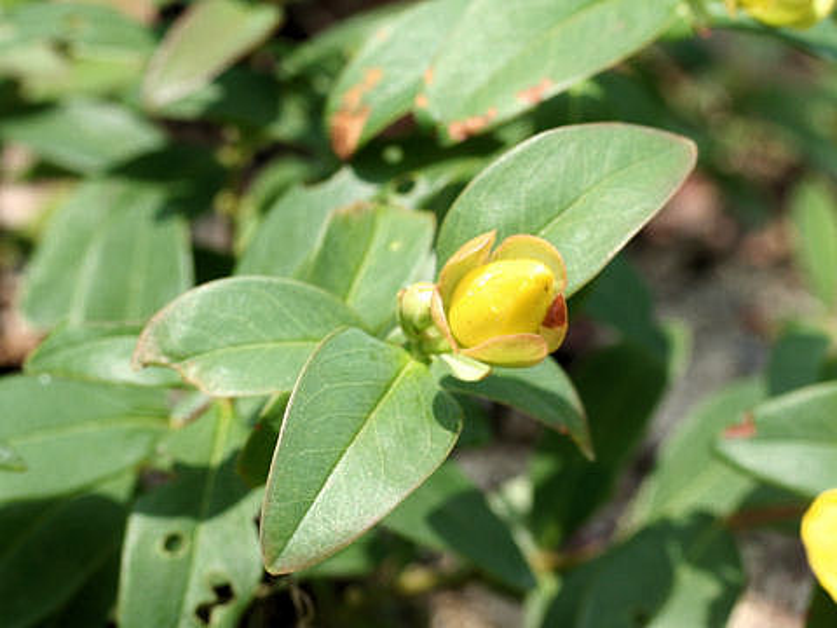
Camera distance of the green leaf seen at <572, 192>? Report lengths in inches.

Approx. 10.5 in

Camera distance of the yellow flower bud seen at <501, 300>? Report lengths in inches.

Approx. 9.6 in

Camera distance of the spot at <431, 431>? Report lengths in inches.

Approx. 9.9 in

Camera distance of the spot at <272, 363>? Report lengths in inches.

Approx. 10.4 in

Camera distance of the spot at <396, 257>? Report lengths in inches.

Approx. 11.4 in

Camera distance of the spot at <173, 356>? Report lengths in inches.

Approx. 10.2 in

